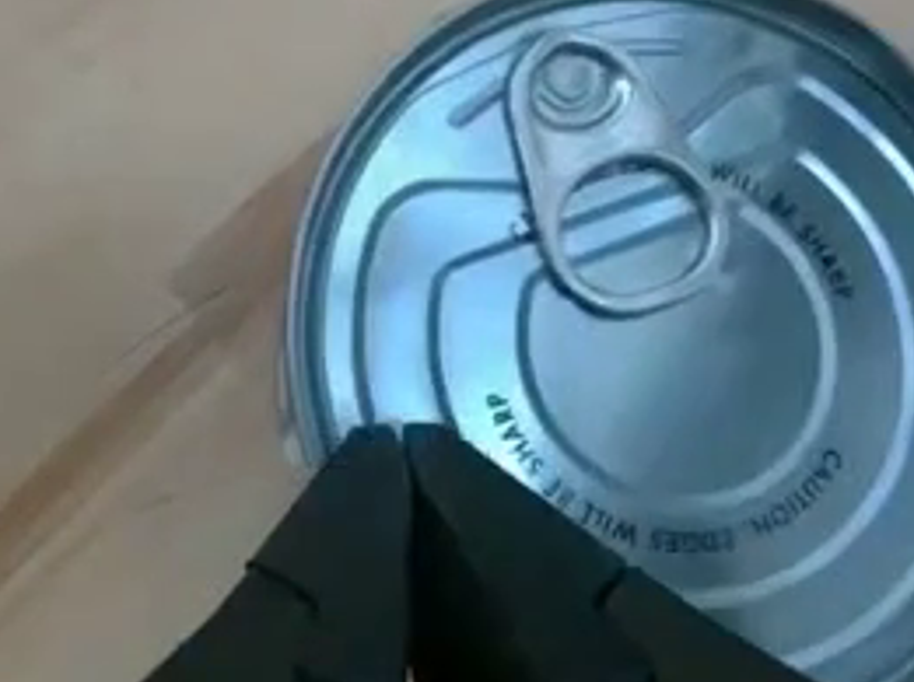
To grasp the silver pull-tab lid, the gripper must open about 0.9 in.
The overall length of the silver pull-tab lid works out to 1.5 in.
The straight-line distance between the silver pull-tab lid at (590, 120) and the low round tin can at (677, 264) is 0.9 in.
